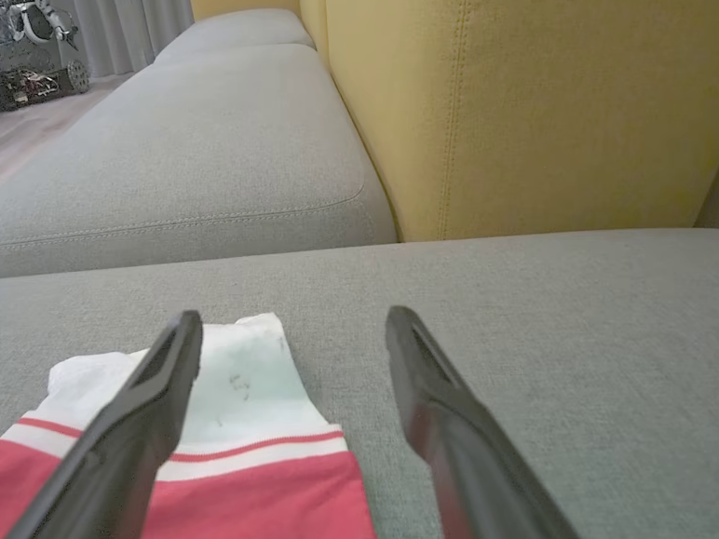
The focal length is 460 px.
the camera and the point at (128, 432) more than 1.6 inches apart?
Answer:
Yes.
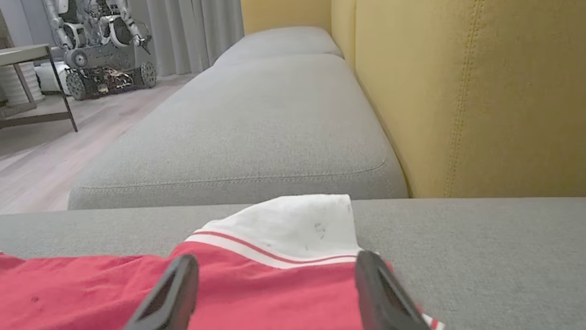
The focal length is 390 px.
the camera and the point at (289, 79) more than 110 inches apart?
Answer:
No.
